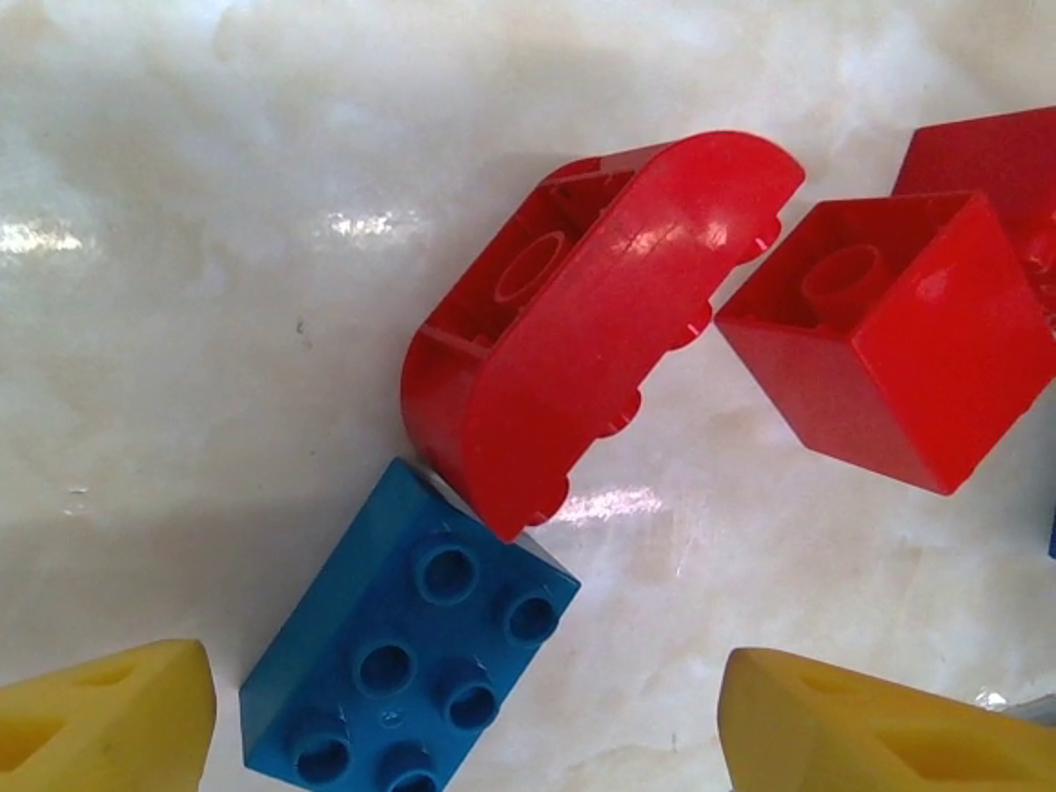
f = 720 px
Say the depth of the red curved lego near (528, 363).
Depth: 0.088 meters.

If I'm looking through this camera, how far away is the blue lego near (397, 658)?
0.105 meters from the camera.

